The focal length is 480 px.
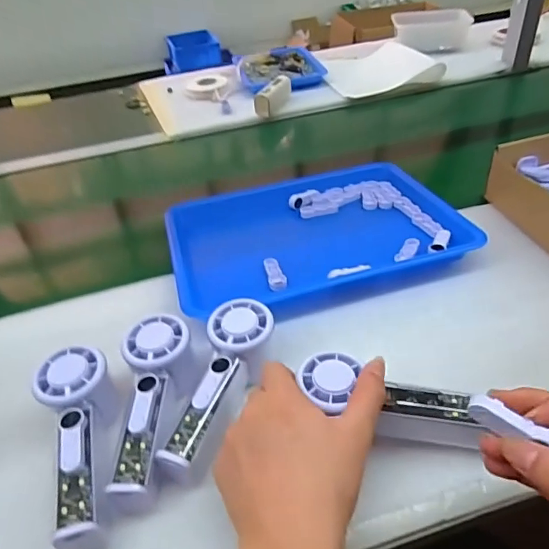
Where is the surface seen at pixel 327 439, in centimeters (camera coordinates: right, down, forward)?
(3.3, 10.4, 29.9)

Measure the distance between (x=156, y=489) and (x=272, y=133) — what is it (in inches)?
28.29

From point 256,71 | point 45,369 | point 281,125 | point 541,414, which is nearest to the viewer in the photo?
point 541,414

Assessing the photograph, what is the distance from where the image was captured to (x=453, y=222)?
0.560 m

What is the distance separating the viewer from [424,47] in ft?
3.621

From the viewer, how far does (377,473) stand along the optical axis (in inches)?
14.59

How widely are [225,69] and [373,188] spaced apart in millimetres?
568

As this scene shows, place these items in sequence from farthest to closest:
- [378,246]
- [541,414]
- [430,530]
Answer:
[378,246] > [430,530] > [541,414]

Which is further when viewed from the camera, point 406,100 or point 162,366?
point 406,100

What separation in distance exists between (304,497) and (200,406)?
4.61 inches

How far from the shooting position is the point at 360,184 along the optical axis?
67.5 centimetres

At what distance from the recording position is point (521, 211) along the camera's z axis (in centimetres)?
56.6

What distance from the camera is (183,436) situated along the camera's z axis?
1.170ft

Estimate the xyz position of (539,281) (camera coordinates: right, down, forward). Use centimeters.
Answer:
(28.5, 0.8, 51.1)

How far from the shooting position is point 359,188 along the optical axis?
2.194ft

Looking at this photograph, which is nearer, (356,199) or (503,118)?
(356,199)

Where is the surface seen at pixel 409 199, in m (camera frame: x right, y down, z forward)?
(0.179, -0.099, 0.630)

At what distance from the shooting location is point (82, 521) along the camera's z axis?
12.30 inches

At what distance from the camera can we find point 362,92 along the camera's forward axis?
0.953m

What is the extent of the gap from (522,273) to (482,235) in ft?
0.201

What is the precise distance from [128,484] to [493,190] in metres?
0.541

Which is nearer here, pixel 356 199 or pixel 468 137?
pixel 356 199

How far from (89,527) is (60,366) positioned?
12.9 cm
